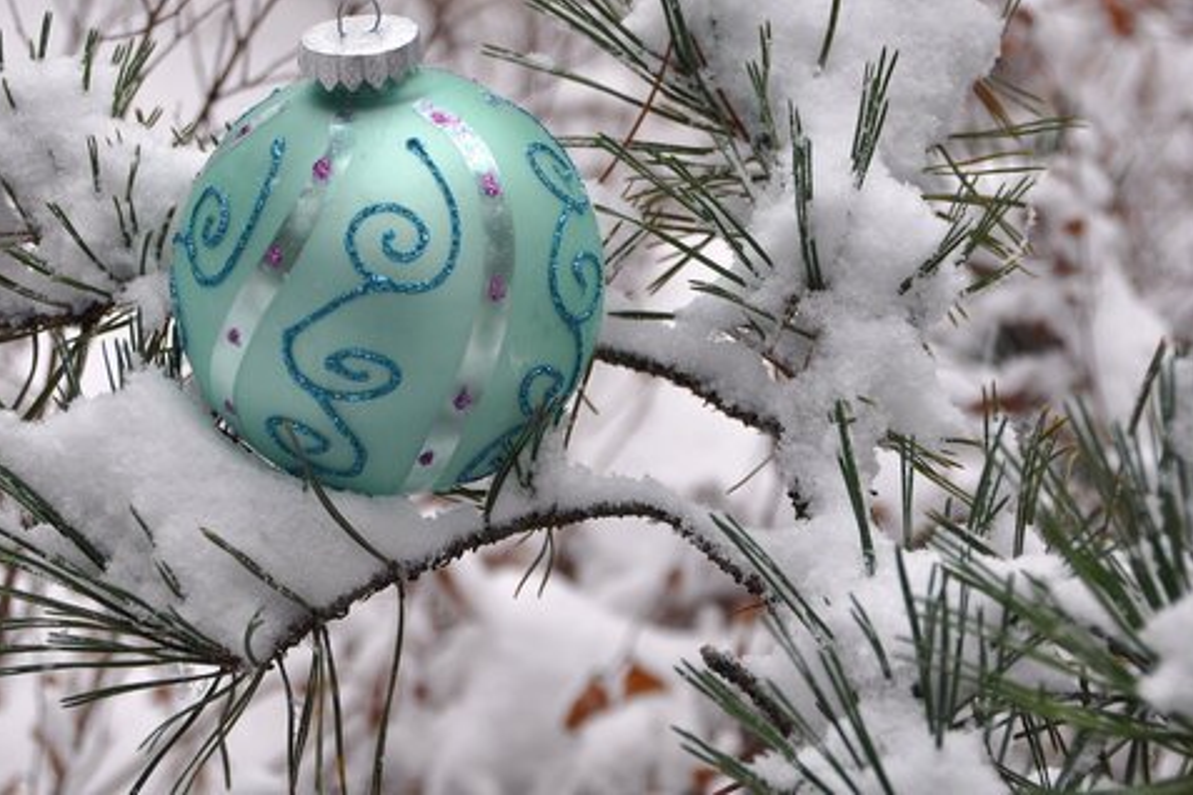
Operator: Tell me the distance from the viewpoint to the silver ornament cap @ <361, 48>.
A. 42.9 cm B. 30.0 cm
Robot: A
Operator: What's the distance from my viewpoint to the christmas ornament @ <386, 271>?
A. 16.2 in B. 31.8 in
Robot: A
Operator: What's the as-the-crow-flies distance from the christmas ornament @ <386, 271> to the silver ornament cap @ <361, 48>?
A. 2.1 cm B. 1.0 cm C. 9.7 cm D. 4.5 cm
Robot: D
